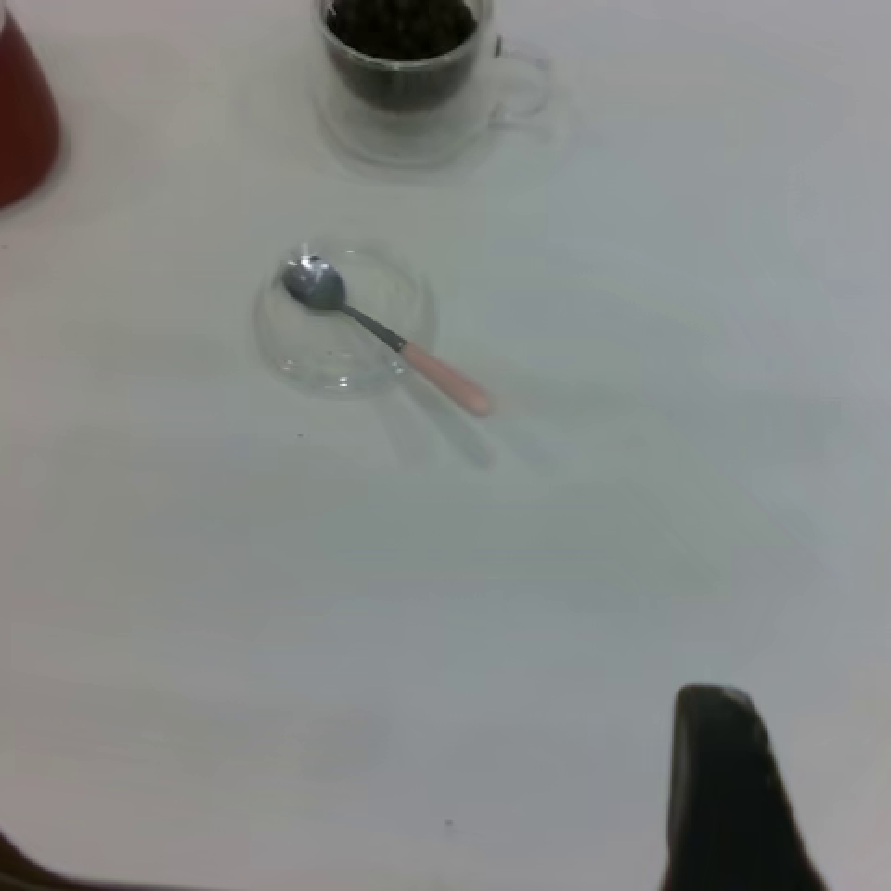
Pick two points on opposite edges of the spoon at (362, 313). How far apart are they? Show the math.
Physical span ~ 12.1 cm
Opposite edges: (286, 264), (487, 394)
Span in the image = sqrt((487 - 286)**2 + (394 - 264)**2) = 239 px
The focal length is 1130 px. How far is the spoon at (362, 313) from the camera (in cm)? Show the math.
Distance = focal length * physical span / span in the image = 1130 * 12.1 / 239 = 57.2 cm
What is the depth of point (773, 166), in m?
0.605
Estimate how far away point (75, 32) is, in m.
0.621
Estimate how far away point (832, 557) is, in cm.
50.0
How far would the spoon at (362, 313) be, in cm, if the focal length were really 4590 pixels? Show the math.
Distance = focal length * physical span / span in the image = 4590 * 12.1 / 239 = 232.4 cm
